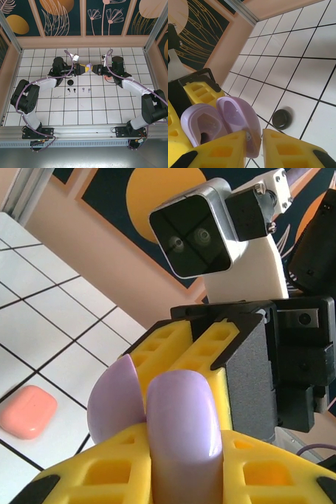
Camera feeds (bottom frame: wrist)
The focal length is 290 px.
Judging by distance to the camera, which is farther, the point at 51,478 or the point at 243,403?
the point at 243,403

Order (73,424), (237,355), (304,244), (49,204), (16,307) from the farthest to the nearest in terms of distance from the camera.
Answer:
(49,204), (16,307), (73,424), (304,244), (237,355)

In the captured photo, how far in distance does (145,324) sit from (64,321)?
10.51 inches

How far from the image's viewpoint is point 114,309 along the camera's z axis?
61.8cm

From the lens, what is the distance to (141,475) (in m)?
0.065

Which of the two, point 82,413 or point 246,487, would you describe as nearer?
point 246,487

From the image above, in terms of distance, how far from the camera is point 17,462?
0.933ft

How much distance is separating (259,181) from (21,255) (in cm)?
50.8

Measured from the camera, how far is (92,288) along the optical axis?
62.2 centimetres

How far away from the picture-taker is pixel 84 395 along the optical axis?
39.8cm

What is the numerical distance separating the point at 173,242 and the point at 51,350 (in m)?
0.316

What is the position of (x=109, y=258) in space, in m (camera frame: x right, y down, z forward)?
(-0.134, -0.178, 0.684)

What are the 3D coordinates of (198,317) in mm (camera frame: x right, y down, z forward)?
(17, -10, 161)

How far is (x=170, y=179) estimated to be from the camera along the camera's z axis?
599mm

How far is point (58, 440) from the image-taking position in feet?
1.073

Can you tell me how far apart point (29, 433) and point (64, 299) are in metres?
0.288

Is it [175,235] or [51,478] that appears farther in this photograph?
[175,235]

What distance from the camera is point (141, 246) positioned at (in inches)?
25.99

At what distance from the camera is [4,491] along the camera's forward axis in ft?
0.856

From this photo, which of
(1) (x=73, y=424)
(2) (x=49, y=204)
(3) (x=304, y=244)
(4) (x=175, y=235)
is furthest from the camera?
(2) (x=49, y=204)

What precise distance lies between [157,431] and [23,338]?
1.251 ft

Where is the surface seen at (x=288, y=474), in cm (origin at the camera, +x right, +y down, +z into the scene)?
(2.7, 3.2, 6.4)

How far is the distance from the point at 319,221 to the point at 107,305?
484mm
